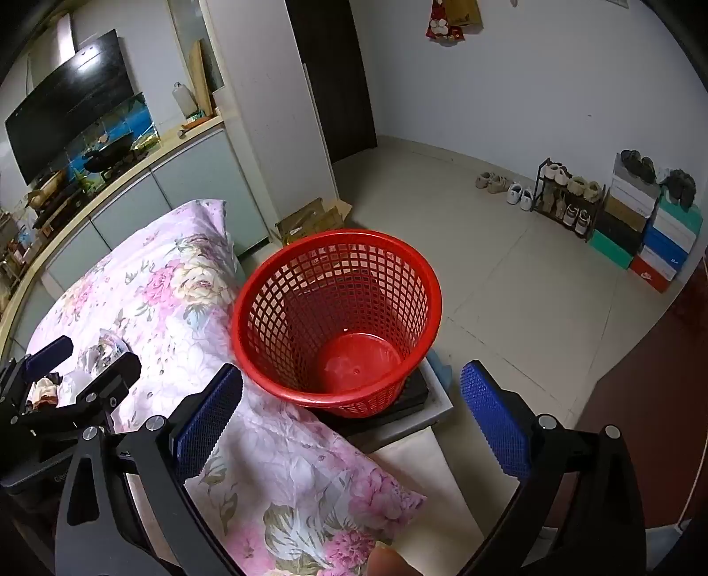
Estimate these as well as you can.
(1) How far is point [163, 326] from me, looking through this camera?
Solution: Point [163, 326] sits about 24.6 cm away.
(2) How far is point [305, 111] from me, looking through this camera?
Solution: Point [305, 111] sits about 91.6 cm away.
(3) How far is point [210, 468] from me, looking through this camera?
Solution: Point [210, 468] sits about 14.6 cm away.
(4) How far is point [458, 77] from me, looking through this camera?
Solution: Point [458, 77] sits about 126.0 cm away.
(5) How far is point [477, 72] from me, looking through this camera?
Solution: Point [477, 72] sits about 113.9 cm away.
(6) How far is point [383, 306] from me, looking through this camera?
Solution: Point [383, 306] sits about 37.0 cm away.
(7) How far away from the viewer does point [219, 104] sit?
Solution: I'd say 85.0 cm.
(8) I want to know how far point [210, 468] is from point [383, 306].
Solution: The distance is about 28.8 cm.
